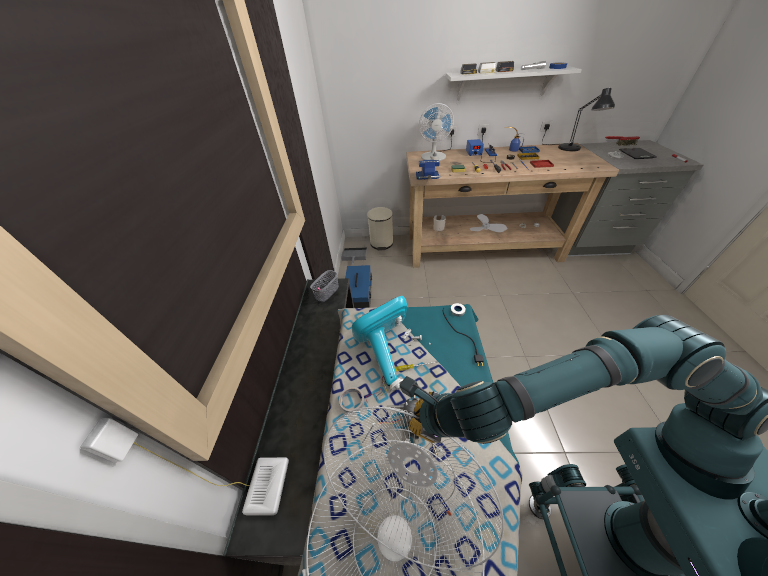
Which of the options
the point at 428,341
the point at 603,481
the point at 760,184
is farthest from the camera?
the point at 760,184

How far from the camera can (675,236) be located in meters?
2.342

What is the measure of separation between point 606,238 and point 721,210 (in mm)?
666

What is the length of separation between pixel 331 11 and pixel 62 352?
250.1 centimetres

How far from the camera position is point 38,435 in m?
0.438

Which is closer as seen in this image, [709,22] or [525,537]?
[525,537]

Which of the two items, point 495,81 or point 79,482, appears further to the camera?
point 495,81

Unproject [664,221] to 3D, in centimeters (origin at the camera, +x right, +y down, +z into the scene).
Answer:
(242.2, -57.4, 243.2)

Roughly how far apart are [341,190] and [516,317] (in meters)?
1.989

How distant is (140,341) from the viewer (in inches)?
23.46

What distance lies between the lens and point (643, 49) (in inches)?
80.97

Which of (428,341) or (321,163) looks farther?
(321,163)

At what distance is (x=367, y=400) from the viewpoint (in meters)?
1.035

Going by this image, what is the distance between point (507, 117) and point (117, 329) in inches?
111.34

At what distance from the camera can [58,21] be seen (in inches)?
18.36

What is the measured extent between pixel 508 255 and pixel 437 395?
2.594 meters

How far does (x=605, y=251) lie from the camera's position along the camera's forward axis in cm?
268.6

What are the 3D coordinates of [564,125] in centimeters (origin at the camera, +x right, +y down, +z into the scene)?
(153.8, -138.4, 240.0)

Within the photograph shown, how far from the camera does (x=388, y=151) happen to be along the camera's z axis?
100.56 inches

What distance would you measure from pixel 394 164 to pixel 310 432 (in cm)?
233.8

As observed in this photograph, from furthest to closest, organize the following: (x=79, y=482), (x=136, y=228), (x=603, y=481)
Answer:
(x=603, y=481)
(x=136, y=228)
(x=79, y=482)

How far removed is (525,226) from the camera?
2692mm

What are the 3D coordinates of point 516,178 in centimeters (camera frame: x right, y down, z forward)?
(97.5, -80.6, 207.3)
